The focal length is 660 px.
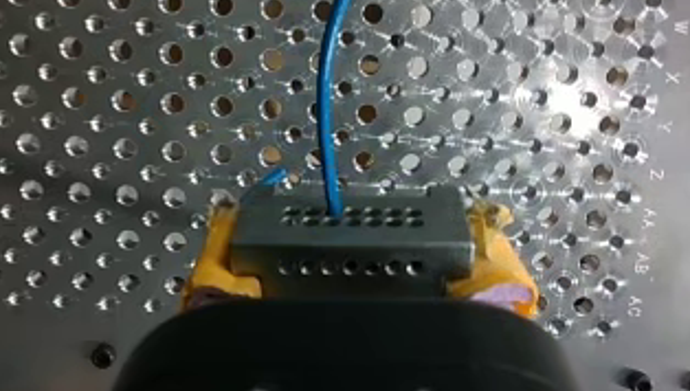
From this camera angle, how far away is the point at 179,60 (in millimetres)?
270

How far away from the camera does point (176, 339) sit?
3.28 inches

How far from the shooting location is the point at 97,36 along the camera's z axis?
265 mm

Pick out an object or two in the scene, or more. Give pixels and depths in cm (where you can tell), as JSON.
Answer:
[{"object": "grey connector", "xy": [352, 227], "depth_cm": 12.1}, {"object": "thin blue cable", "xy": [326, 73]}]

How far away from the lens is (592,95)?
0.272m

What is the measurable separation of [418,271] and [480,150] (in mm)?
166

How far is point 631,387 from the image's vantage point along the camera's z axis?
30.0 cm

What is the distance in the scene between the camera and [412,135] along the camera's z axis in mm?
274

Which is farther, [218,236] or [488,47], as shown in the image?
[488,47]

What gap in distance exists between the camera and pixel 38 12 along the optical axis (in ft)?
0.863

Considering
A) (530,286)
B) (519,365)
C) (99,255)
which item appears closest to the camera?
(519,365)

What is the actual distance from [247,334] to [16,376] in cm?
26.8

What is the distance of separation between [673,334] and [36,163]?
0.288 meters

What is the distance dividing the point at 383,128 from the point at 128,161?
10.8 cm

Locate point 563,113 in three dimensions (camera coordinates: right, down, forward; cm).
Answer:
(9.0, -3.4, 27.1)

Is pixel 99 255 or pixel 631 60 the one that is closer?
pixel 631 60

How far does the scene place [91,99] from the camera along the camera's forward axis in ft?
0.891

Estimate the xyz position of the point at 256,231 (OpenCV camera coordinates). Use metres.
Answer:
(-0.016, 0.007, 0.121)
